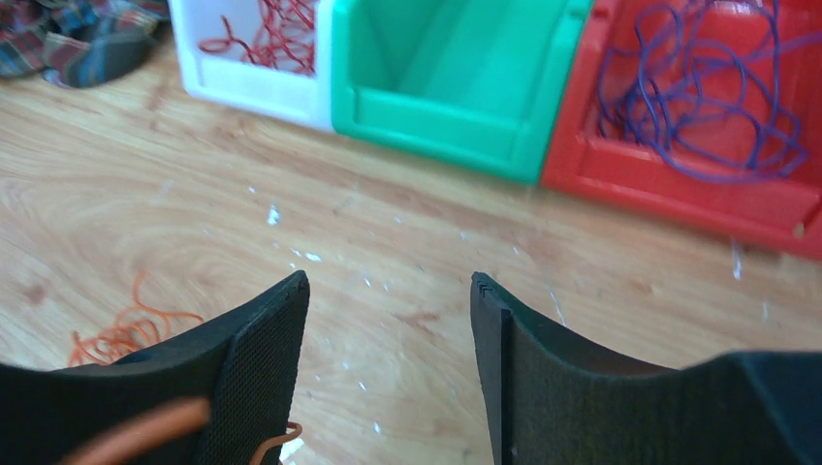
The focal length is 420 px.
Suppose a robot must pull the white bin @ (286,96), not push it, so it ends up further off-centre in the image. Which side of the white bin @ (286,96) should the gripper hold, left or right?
left
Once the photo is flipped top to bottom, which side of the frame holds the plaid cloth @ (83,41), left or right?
left
